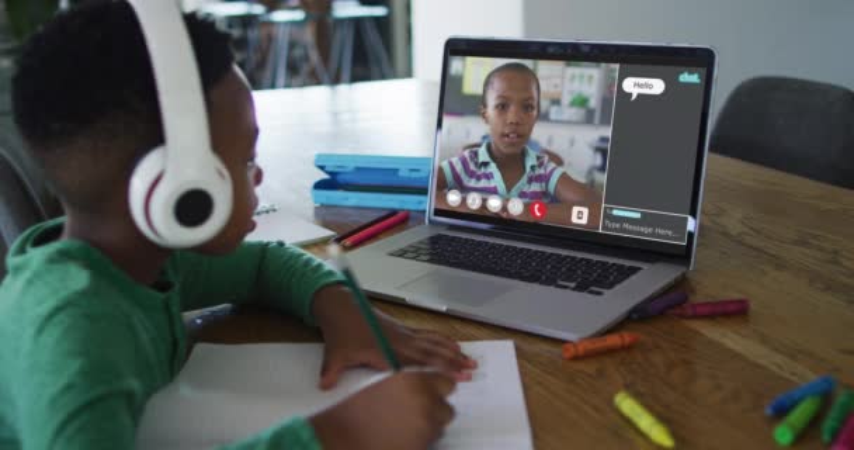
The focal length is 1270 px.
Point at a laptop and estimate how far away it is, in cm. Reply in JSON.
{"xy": [554, 184], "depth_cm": 149.7}
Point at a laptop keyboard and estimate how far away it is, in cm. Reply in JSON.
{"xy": [519, 263], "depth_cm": 143.4}
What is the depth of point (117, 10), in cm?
112.3
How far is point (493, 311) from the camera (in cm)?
131.1
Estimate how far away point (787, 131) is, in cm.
199.2
